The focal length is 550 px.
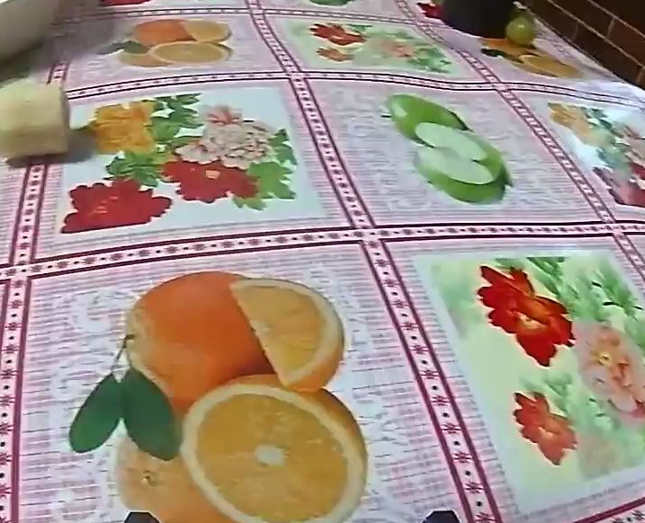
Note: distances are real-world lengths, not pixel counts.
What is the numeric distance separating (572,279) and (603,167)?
4.11 inches

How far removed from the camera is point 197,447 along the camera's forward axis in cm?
13.2

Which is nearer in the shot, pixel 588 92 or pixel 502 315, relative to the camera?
pixel 502 315

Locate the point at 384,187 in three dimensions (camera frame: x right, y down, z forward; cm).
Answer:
(2.5, -3.1, 22.6)

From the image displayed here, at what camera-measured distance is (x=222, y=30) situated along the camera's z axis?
0.331m

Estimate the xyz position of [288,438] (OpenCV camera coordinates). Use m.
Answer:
(-0.009, 0.045, 0.138)

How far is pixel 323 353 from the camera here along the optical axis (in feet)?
0.524

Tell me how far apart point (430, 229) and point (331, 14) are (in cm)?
24.1

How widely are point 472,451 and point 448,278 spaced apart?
6.7cm

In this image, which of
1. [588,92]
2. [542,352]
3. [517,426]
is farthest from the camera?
[588,92]

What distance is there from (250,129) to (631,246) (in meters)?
0.179

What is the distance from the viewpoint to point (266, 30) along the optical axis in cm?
34.1

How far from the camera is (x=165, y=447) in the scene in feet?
0.429

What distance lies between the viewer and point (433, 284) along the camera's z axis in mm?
188

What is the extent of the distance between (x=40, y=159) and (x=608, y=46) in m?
1.008

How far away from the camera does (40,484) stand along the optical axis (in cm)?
11.7

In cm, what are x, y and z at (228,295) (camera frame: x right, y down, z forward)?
(-2.9, 1.0, 17.1)

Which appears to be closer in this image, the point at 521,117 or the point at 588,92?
the point at 521,117

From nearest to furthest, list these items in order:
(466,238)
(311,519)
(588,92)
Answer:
(311,519) < (466,238) < (588,92)

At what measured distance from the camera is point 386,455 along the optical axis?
0.139 meters

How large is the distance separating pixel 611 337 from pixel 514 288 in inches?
1.65

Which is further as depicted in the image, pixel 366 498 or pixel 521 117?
pixel 521 117

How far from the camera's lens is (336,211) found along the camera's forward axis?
0.209 metres
